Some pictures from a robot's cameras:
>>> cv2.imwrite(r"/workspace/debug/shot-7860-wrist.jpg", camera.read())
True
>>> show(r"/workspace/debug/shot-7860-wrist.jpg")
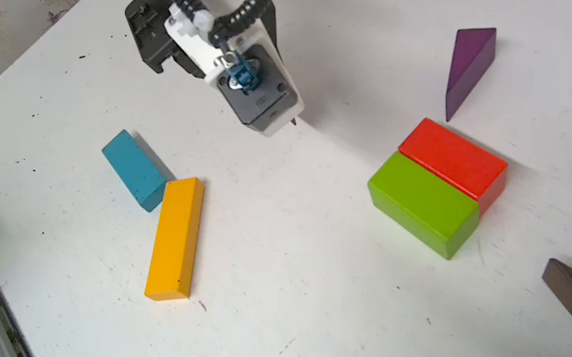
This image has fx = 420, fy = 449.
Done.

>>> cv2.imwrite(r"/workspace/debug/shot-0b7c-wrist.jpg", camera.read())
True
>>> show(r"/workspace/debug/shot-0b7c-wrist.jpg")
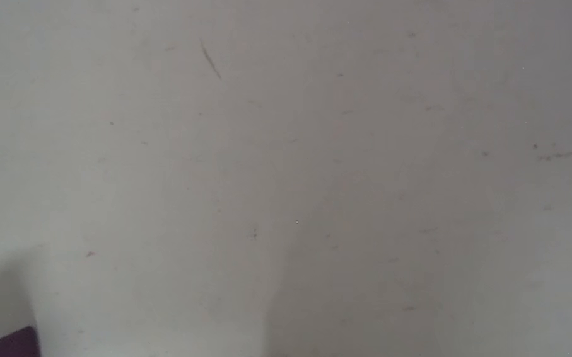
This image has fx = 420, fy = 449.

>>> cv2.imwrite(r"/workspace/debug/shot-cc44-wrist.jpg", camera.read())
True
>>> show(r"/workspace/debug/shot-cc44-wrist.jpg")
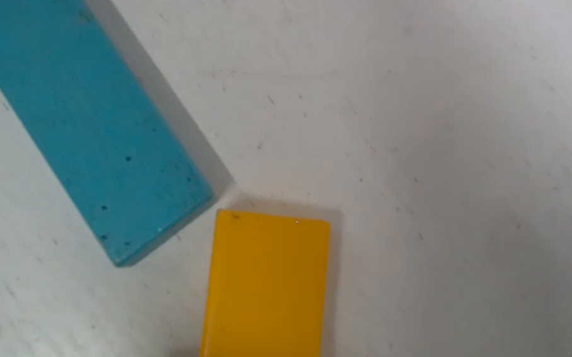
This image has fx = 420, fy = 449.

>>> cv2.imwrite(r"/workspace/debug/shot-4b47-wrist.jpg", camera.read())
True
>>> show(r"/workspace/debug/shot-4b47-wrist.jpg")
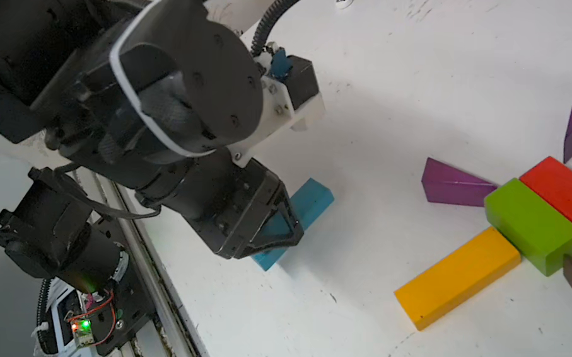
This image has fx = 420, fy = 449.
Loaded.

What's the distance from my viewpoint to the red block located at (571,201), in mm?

Roughly 303 mm.

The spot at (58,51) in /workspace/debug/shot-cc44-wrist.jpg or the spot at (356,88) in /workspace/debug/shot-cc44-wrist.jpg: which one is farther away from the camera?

The spot at (356,88) in /workspace/debug/shot-cc44-wrist.jpg.

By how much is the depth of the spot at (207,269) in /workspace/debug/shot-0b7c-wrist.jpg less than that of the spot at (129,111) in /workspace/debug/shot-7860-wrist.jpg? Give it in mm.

319 mm.

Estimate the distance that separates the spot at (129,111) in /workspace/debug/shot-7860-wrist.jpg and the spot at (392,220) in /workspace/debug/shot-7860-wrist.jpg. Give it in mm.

Roughly 297 mm.

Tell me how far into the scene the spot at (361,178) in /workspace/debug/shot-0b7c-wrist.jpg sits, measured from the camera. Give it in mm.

Roughly 120 mm.

